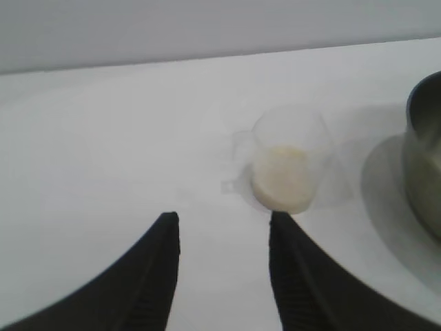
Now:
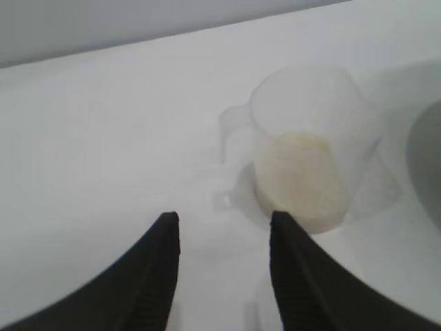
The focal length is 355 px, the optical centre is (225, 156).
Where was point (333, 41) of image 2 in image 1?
[323, 76]
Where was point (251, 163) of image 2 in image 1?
[251, 163]
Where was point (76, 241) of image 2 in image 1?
[126, 203]
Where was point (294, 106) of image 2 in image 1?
[284, 126]
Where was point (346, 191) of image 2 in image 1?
[314, 188]
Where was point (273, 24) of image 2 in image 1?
[278, 56]
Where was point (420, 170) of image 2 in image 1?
[368, 180]
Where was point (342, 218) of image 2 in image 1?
[308, 206]
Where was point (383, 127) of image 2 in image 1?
[348, 147]
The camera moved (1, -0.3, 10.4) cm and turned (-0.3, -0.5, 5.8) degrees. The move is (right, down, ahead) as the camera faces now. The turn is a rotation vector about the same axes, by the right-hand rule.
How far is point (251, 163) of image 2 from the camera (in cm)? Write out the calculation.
Match in image 1: (251, 163)
Lens distortion: small
Without the rotation = (251, 163) rotated by (0.3, 0.5, -5.8) degrees = (255, 158)
Parallax in y = 158 - 163 = -5 px, too small to triangulate
Estimated depth ~ 26.5 cm
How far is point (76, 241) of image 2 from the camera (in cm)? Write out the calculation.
Match in image 1: (126, 203)
Lens distortion: small
Without the rotation = (126, 203) rotated by (0.3, 0.5, -5.8) degrees = (135, 211)
Parallax in x = 135 - 76 = 59 px
Pixels from centre = 135 - 225 = -90 px
Depth = (focal length * move right - pixels from centre * move ahead) / parallax = (355 * 1 - (-90) * 10.4) / 59 = (355 - (-936)) / 59 = 1291 / 59 = 21.9 cm
